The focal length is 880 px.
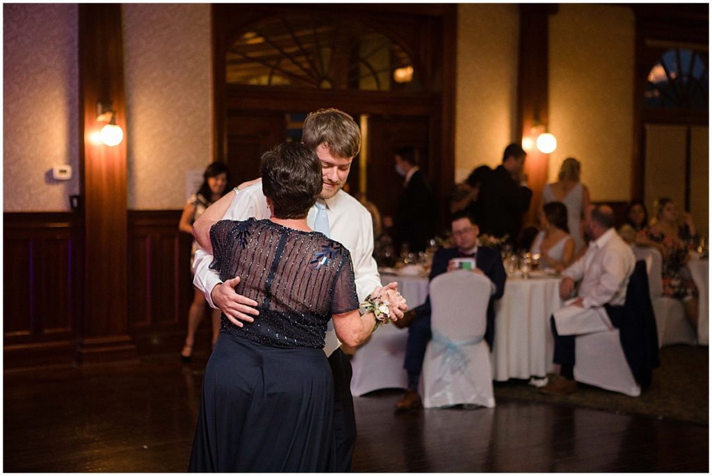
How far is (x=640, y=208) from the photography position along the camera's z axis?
8516 mm

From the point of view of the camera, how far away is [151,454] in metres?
4.37

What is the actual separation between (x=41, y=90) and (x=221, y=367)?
5.05 meters

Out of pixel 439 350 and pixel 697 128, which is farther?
pixel 697 128

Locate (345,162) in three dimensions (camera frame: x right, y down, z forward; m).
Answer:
(-0.03, -0.22, 2.54)

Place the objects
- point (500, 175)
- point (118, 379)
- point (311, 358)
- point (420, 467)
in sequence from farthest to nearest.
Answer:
1. point (500, 175)
2. point (118, 379)
3. point (420, 467)
4. point (311, 358)

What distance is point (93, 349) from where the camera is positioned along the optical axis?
6.77 m

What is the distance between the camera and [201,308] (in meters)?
6.89

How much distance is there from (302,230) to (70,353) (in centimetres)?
504

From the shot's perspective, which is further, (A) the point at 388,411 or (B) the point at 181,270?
(B) the point at 181,270

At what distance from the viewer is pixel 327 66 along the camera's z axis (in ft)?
26.1

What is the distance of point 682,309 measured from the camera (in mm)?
7465

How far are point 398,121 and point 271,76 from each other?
4.43 feet

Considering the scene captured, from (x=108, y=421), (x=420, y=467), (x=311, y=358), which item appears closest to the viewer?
(x=311, y=358)

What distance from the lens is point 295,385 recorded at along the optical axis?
7.66 ft

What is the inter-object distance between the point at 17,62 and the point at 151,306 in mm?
2140

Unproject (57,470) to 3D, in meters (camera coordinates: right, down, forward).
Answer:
(-1.41, 1.09, 4.16)

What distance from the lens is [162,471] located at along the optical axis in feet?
13.5

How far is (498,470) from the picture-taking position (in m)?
4.13

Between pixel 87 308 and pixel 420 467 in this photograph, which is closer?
pixel 420 467

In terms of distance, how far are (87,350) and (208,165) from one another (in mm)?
1717

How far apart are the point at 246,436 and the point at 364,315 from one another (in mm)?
449

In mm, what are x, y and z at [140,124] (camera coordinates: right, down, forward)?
(-1729, -908, 7066)
